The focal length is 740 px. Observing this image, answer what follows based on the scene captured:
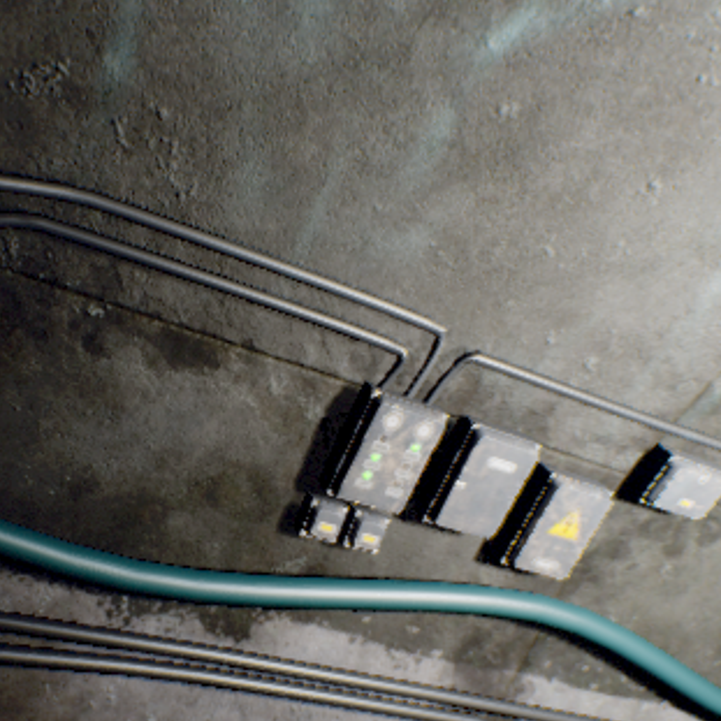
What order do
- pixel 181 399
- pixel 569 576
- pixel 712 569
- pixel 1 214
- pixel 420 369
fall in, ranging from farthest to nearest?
pixel 712 569, pixel 569 576, pixel 420 369, pixel 181 399, pixel 1 214

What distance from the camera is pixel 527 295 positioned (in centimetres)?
257

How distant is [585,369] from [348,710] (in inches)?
63.6

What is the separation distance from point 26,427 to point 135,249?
67cm

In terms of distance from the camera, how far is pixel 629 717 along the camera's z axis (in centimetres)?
353

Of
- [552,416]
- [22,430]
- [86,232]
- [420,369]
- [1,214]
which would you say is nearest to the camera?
[1,214]

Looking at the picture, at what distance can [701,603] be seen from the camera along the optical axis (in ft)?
11.5

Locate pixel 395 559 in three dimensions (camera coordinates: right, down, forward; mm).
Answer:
(122, 779, 2859)

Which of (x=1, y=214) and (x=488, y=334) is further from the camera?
(x=488, y=334)

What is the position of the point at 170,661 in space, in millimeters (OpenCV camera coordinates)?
(-688, 1095, 2512)

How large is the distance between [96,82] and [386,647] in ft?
7.48

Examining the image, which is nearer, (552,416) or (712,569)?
(552,416)

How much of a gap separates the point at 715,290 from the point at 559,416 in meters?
0.62

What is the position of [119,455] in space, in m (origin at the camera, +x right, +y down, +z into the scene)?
(-0.79, 0.31, 2.31)

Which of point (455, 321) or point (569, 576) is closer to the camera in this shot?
point (455, 321)

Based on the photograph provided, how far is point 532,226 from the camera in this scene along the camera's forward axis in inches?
95.0

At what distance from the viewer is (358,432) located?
2.52 metres

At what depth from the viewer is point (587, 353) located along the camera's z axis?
276cm

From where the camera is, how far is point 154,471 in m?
2.38

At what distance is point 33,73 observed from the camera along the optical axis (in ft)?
5.89

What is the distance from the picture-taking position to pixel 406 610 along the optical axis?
2780 millimetres

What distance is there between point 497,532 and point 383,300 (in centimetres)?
115

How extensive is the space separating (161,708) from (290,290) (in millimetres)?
1632
